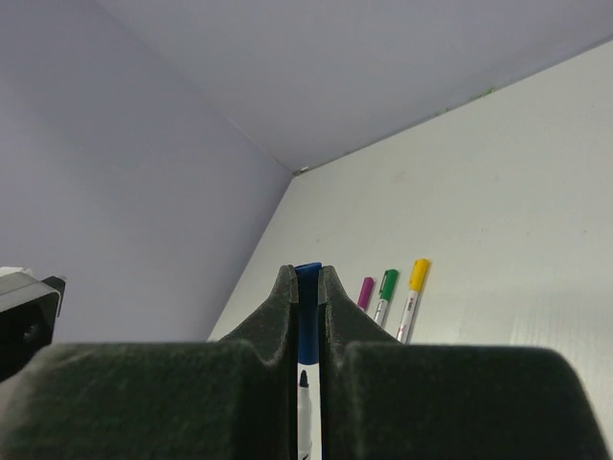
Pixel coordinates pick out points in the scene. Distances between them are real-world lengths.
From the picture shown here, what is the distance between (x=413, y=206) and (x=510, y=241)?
0.16 meters

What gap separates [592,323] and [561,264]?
0.193ft

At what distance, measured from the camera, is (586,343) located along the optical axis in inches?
10.51

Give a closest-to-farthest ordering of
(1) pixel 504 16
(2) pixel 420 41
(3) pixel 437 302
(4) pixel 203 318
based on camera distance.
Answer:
(3) pixel 437 302 → (1) pixel 504 16 → (2) pixel 420 41 → (4) pixel 203 318

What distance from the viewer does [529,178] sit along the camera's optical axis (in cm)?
39.1

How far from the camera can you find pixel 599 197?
1.061 ft

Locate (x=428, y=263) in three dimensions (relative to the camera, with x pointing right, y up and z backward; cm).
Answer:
(13.2, -3.2, -42.7)

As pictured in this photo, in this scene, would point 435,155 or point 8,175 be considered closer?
point 435,155

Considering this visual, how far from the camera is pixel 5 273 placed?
170mm

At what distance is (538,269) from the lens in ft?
1.07

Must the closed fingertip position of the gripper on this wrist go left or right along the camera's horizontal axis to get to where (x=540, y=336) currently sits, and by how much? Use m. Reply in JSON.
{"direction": "right", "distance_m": 0.181}

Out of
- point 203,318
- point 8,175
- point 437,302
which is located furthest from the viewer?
point 203,318

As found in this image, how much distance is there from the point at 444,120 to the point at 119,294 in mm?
638

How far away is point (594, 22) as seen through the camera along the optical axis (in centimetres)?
44.3

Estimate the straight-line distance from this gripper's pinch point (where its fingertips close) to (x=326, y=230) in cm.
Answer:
49.8

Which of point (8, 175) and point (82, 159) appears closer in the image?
point (8, 175)

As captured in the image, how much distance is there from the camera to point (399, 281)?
0.45 metres

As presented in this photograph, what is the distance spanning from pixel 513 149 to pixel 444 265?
0.16 meters

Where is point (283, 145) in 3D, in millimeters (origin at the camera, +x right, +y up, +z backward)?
(-67, 208, -873)

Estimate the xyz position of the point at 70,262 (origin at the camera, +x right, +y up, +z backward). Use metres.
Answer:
(-0.421, -0.047, -0.647)

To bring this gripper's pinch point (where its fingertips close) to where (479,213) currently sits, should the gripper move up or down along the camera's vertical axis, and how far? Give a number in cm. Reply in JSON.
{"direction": "up", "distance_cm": 4.0}

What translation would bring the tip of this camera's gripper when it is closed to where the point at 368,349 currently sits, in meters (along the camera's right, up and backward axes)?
(0.006, 0.005, 0.115)

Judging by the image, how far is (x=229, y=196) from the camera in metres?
0.84

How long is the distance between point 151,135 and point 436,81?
0.55 m

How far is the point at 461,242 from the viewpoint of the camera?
409 millimetres

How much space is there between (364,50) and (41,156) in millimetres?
574

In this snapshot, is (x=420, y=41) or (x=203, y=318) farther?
(x=203, y=318)
